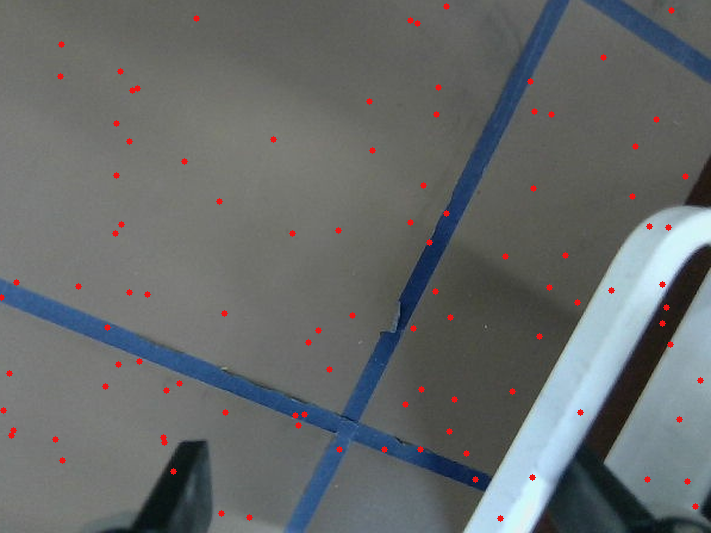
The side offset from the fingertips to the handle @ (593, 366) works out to 0.055m to the right.
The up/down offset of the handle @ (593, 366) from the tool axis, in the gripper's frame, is 0.030m up.
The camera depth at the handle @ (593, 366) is 0.141m.
